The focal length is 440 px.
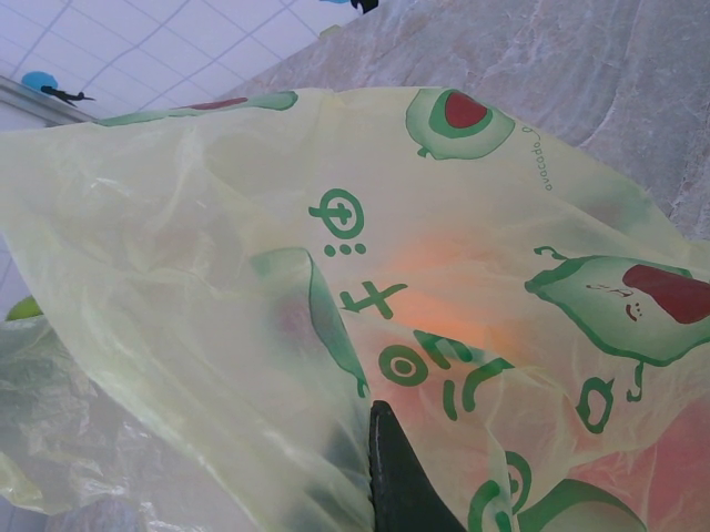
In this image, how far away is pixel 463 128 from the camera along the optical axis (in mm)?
200

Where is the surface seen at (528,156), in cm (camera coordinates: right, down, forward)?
(8.1, -5.2, 20.6)

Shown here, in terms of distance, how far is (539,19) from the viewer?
0.300m

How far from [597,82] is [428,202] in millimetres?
154

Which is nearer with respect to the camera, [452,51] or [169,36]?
[452,51]

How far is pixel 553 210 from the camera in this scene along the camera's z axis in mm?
204

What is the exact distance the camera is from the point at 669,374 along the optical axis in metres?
0.169

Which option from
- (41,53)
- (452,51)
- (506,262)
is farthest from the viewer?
(41,53)

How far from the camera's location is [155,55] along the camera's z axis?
1.879 feet

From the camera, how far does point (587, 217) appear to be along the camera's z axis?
20.5cm

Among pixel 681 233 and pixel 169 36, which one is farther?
pixel 169 36

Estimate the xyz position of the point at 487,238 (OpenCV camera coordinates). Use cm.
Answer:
(5.9, -1.3, 19.9)

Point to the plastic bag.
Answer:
(221, 221)

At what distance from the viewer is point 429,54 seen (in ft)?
1.184

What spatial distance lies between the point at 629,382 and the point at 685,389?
0.022 metres

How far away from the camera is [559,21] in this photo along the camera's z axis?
289 millimetres

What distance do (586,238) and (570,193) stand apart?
24 millimetres

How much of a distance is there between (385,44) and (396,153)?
25.6cm
